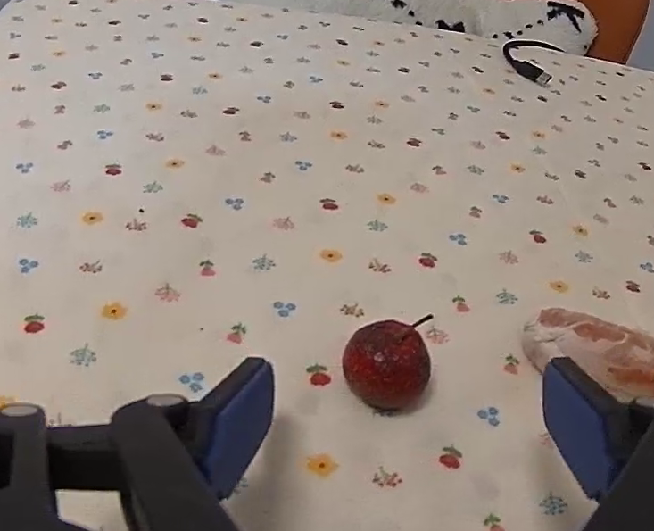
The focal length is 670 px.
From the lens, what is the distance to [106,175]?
9.93 inches

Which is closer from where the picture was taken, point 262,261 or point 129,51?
point 262,261

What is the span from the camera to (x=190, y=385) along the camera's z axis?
18.5 cm

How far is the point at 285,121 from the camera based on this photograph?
0.306 metres

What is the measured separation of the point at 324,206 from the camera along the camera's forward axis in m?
0.261

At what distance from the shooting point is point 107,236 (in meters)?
0.226

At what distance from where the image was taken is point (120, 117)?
28.6 cm

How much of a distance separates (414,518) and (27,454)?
0.109 m

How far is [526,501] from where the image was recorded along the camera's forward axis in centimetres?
17.1

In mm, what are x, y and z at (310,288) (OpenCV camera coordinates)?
(-5, 8, 224)

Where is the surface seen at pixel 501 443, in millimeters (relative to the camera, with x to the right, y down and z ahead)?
(50, 53, 186)

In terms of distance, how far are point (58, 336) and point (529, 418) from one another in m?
0.145

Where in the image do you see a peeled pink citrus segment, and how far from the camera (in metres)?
(625, 356), 0.192 metres

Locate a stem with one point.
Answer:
(421, 322)

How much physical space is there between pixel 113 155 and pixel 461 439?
0.176 meters

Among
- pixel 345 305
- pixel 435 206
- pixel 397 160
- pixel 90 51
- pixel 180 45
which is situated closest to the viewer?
pixel 345 305

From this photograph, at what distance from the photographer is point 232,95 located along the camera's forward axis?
1.043 feet

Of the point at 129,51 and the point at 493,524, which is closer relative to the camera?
the point at 493,524

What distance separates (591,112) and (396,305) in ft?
0.781
